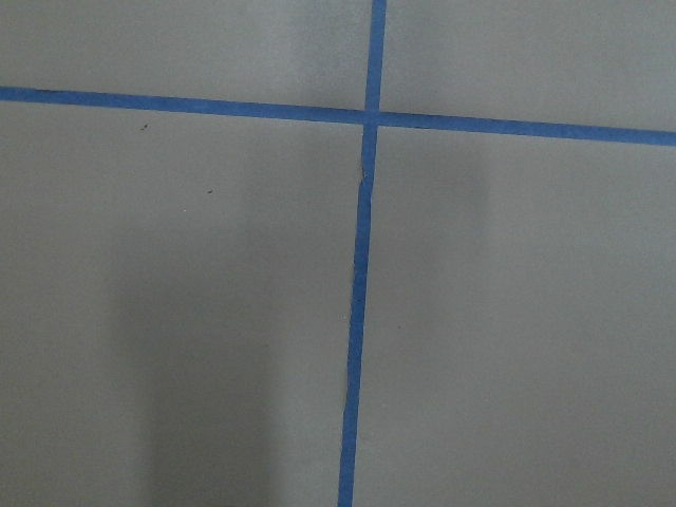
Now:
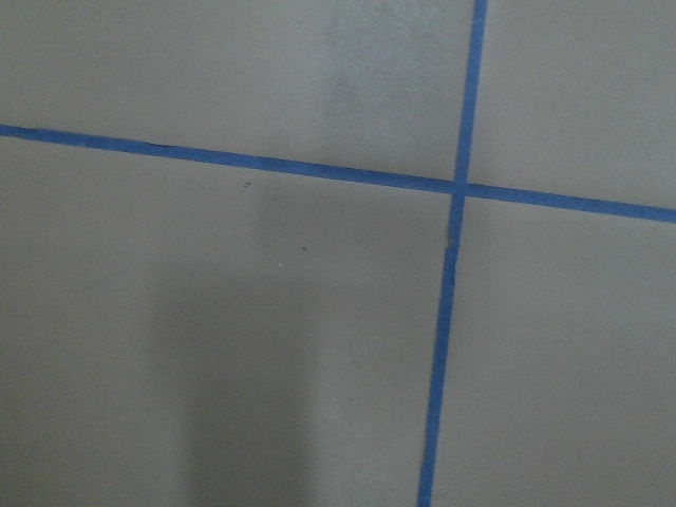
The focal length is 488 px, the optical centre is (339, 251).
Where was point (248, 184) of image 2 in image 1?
[146, 126]
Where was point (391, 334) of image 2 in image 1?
[307, 275]
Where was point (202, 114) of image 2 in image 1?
[91, 53]
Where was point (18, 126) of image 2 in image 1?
out of view
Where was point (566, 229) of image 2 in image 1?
[485, 155]
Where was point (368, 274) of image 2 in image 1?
[279, 214]
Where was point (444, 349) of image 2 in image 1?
[363, 287]
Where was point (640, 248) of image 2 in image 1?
[563, 170]
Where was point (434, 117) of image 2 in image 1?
[340, 43]
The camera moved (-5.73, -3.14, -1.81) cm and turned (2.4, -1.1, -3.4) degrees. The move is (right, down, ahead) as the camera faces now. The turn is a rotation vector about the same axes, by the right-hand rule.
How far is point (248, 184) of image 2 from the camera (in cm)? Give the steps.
Same point in image 1: (146, 126)
Lens distortion: small
With the camera's turn undone = (146, 126) rotated by (-2.4, 1.1, 3.4) degrees = (166, 138)
Disparity in x = 166 - 248 = -82 px
Pixels from centre = 166 - 339 = -173 px
Depth = (focal length × move right - pixels from centre × move ahead) / disparity = (488 × (-5.73) - (-173) × (-1.81)) / (-82) = (-2796.24 - 313.13) / (-82) = -3109.37 / (-82) = 37.9 cm
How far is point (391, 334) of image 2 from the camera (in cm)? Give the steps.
Same point in image 1: (307, 275)
Lens distortion: small
With the camera's turn undone = (307, 275) rotated by (-2.4, 1.1, 3.4) degrees = (314, 294)
Disparity in x = 314 - 391 = -77 px
Pixels from centre = 314 - 339 = -25 px
Depth = (focal length × move right - pixels from centre × move ahead) / disparity = (488 × (-5.73) - (-25) × (-1.81)) / (-77) = (-2796.24 - 45.25) / (-77) = -2841.49 / (-77) = 36.9 cm
